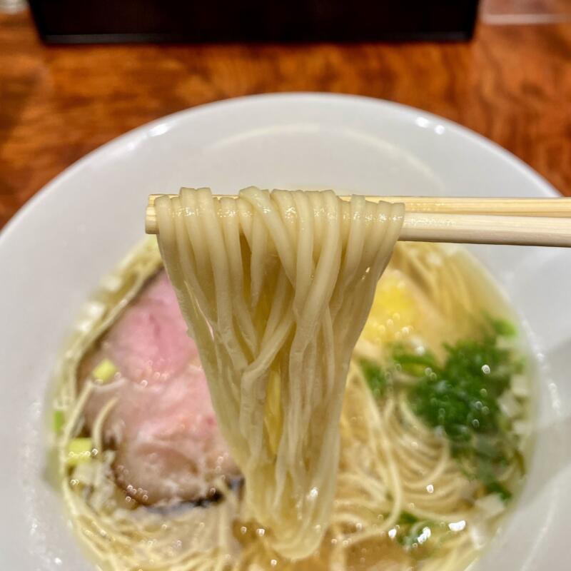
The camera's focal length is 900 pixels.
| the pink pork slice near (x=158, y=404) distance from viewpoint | 0.28 m |
